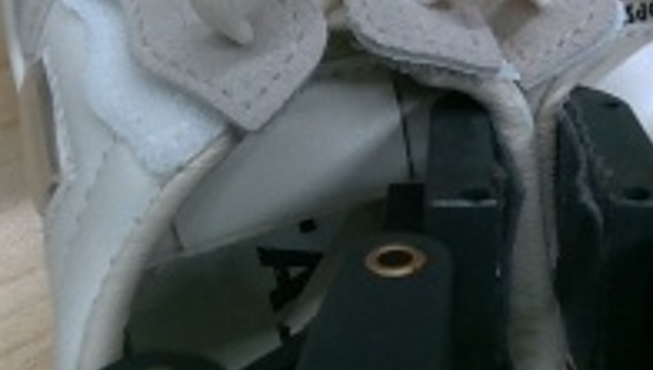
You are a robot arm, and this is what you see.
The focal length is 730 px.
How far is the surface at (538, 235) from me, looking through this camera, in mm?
around 91 millimetres
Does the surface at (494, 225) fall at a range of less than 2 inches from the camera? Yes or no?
no
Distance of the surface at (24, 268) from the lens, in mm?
around 151 millimetres
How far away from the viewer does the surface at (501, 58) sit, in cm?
around 9.0 centimetres
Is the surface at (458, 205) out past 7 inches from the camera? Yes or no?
no
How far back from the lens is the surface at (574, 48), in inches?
around 3.5 inches
